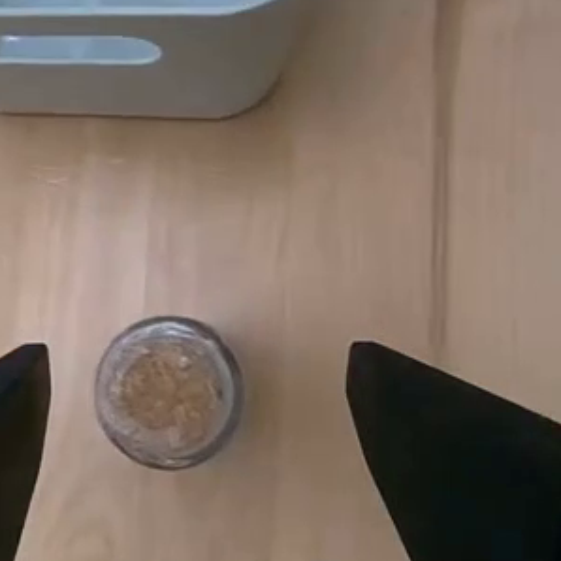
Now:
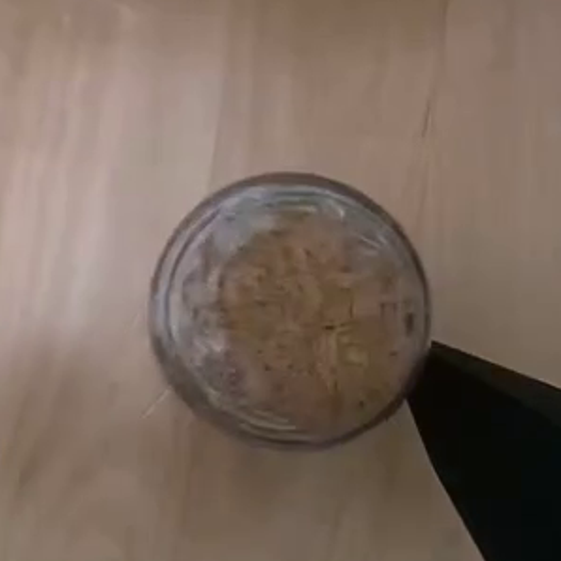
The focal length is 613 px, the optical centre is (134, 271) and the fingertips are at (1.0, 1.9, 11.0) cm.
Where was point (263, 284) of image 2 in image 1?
[144, 382]
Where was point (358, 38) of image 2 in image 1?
[234, 199]
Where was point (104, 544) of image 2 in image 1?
[93, 546]
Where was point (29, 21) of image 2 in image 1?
[22, 203]
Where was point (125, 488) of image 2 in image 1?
[106, 506]
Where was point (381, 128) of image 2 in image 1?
[252, 256]
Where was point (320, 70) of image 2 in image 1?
[211, 221]
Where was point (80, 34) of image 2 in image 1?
[55, 210]
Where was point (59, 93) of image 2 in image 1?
[44, 249]
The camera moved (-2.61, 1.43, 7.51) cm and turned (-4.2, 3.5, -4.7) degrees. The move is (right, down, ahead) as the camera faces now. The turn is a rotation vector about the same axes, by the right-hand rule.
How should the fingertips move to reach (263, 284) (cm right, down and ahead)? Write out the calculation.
In image 1: (144, 382)
Lens distortion: small
Without the rotation = (144, 382) rotated by (4.2, -3.5, 4.7) degrees = (99, 335)
Disparity in x = 99 − 263 = -164 px
Pixels from centre = 99 − 134 = -35 px
Depth = (focal length × move right − pixels from centre × move ahead) / disparity = (613 × (-2.61) − (-35) × 7.51) / (-164) = (-1599.93 − (-262.85)) / (-164) = -1337.08 / (-164) = 8.2 cm
Right of the camera = (x − centre x) × depth / focal length = (263 − 134) × 8.2 / 613 = 1.7 cm
Down from the camera = (y − centre y) × depth / focal length = (284 − 271) × 8.2 / 613 = 0.2 cm
From the fingertips = (right, down, depth) − fingertips = (1.7, 0.2, 8.2) − (1.0, 1.9, 11.0) = (0.7, -1.7, -2.8) cm
Between the fingers? no
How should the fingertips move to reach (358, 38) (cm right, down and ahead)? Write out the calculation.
In image 1: (234, 199)
Lens distortion: small
Without the rotation = (234, 199) rotated by (4.2, -3.5, 4.7) degrees = (204, 161)
Disparity in x = 204 − 358 = -154 px
Pixels from centre = 204 − 134 = 70 px
Depth = (focal length × move right − pixels from centre × move ahead) / disparity = (613 × (-2.61) − 70 × 7.51) / (-154) = (-1599.93 − 525.7) / (-154) = -2125.63 / (-154) = 13.8 cm
Right of the camera = (x − centre x) × depth / focal length = (358 − 134) × 13.8 / 613 = 5.0 cm
Down from the camera = (y − centre y) × depth / focal length = (38 − 271) × 13.8 / 613 = -5.2 cm
From the fingertips = (right, down, depth) − fingertips = (5.0, -5.2, 13.8) − (1.0, 1.9, 11.0) = (4.0, -7.1, 2.8) cm
Between the fingers? no
